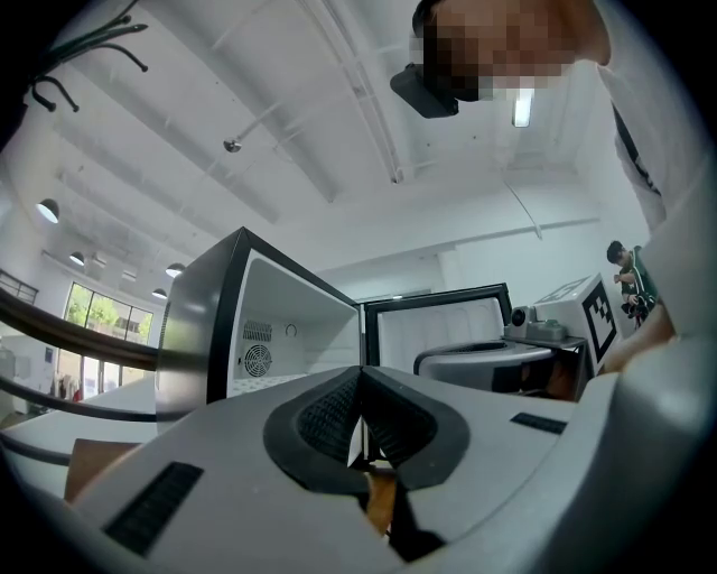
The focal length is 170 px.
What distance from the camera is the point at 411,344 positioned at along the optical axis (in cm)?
50.1

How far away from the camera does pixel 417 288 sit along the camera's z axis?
3225mm

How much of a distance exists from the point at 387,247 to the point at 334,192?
189.7 centimetres

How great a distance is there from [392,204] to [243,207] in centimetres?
343.5

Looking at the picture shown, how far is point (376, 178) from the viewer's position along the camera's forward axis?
3093 millimetres

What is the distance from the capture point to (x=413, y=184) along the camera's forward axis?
2878 mm

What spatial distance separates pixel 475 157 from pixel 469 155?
131 mm

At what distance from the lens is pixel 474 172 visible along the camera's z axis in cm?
246.3

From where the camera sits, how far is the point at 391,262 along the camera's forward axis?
2.933 meters

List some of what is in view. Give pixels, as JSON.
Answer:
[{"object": "small black fridge", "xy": [203, 326]}]

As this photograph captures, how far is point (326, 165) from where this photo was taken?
9.321 ft

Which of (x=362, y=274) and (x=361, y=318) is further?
(x=362, y=274)

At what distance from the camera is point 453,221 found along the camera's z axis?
7.729ft

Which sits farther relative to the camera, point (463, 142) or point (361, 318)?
point (463, 142)

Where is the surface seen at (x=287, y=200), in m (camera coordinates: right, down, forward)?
(-1.635, -1.962, 3.463)

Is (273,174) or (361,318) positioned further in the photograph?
(273,174)

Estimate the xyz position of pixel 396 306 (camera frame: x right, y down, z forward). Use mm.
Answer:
(122, 68, 552)

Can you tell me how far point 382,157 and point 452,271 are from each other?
2257mm
